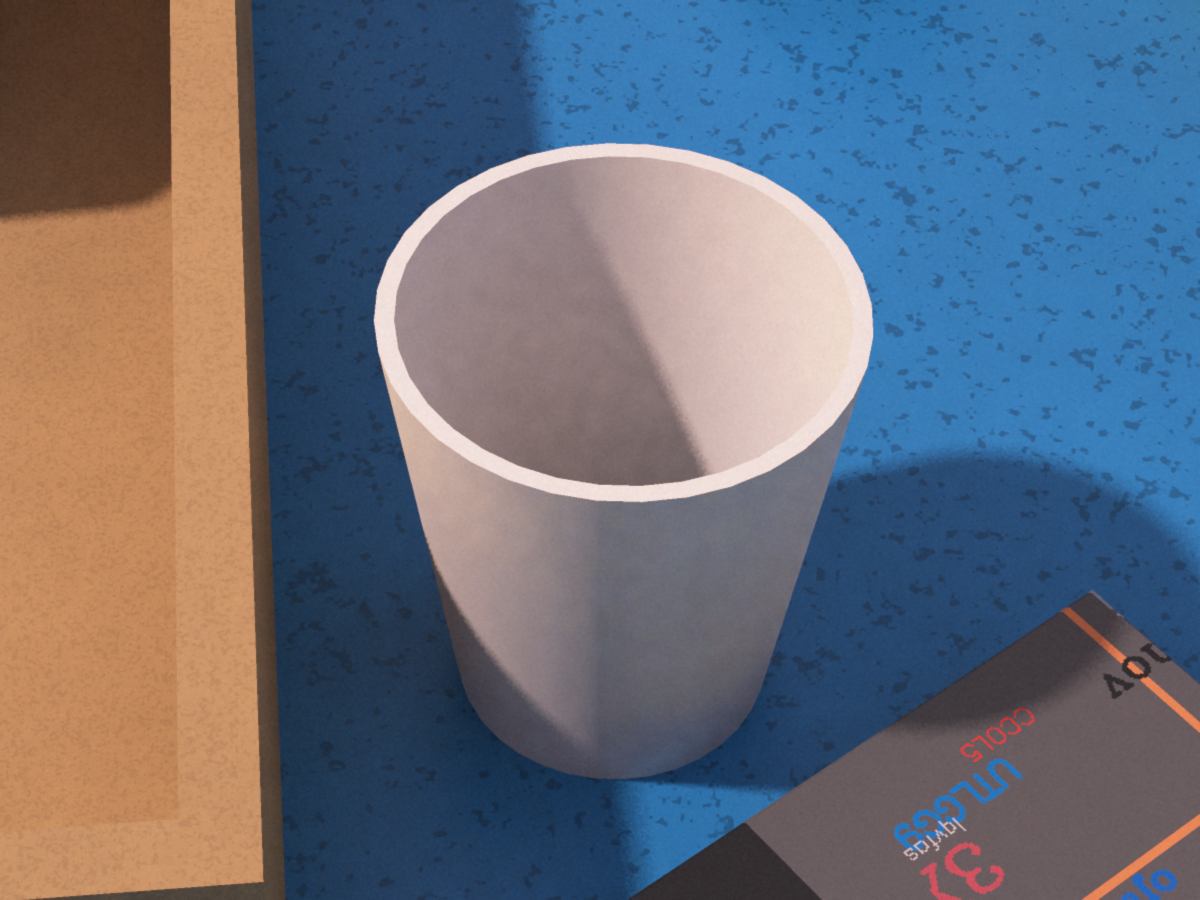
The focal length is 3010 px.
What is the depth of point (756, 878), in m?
0.463
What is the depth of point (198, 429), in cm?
45.4
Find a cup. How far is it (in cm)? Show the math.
Location: (622, 382)
Endpoints: (489, 728), (680, 150)
Apparent size = √((680 − 489)² + (728 − 150)²) = 609 px
Physical size ≈ 10.3 cm
Depth = focal length × physical size ÷ apparent size = 3010 × 10.3 ÷ 609 = 50.9 cm
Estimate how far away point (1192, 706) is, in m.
0.487
